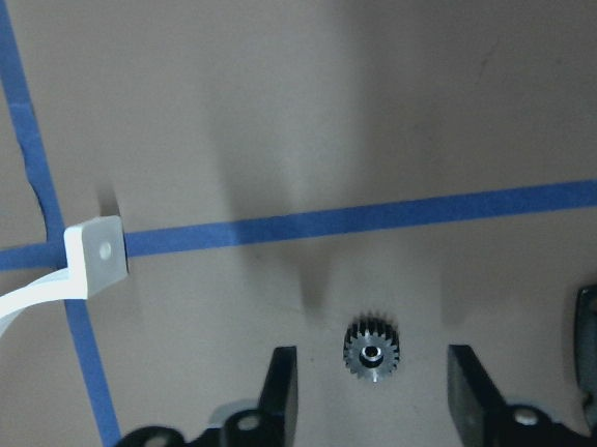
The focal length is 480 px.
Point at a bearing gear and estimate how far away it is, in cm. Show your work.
Location: (371, 353)
Opposite edges: (371, 318), (371, 380)
Apparent size = 380 − 318 = 62 px
Actual size ≈ 2.3 cm
Distance = focal length × actual size / apparent size = 480 × 2.3 / 62 = 17.8 cm
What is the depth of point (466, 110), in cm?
16.9
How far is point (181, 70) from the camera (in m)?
0.17
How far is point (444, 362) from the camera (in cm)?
19.1
